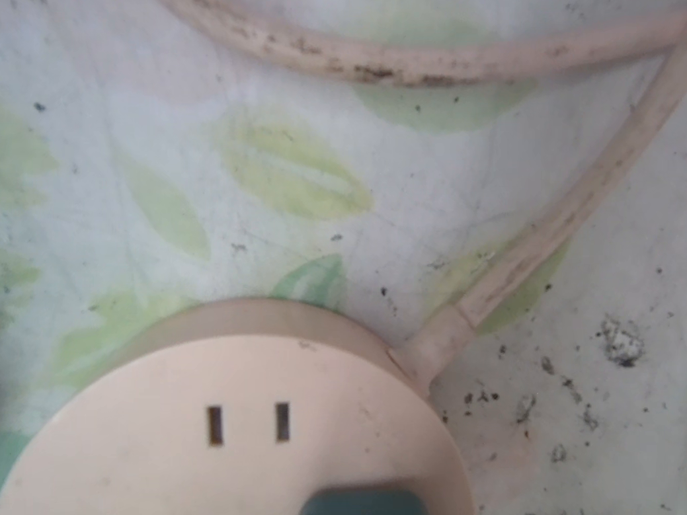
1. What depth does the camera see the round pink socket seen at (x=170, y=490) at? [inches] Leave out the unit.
3.1
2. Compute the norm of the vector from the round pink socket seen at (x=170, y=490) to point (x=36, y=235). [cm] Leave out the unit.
6.2
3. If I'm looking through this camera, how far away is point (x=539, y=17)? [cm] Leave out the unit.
11.2
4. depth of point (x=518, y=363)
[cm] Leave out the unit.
12.1
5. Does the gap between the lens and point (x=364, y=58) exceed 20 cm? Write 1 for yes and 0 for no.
0
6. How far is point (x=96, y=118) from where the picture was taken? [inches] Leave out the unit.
4.1
